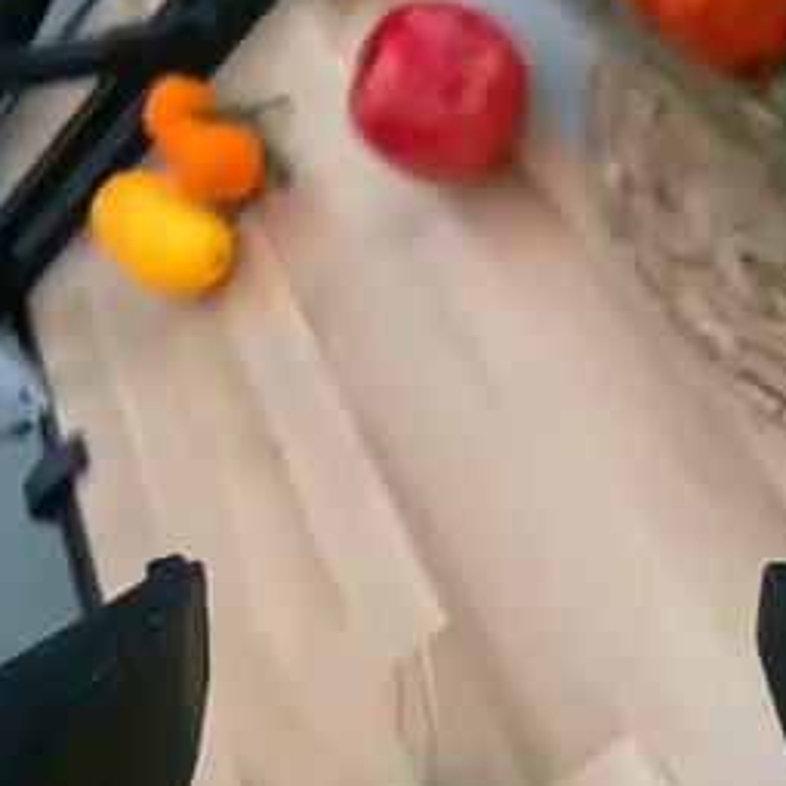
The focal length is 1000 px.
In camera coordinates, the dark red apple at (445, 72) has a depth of 42.3 cm.
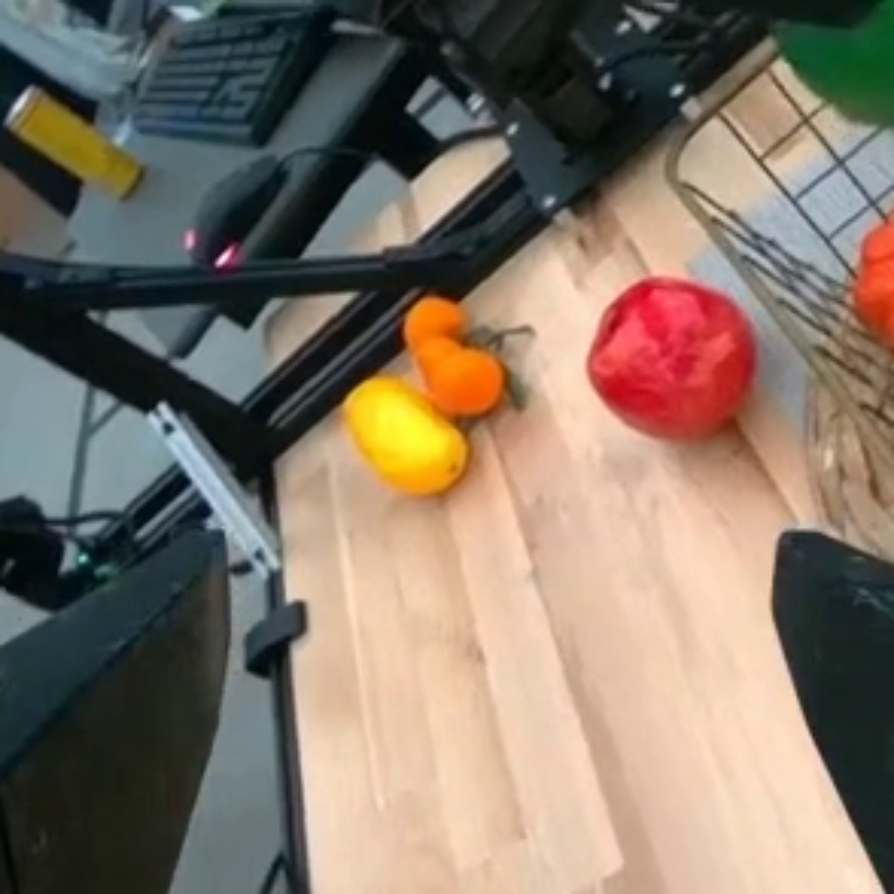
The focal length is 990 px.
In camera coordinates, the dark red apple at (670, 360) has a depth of 46.5 cm.
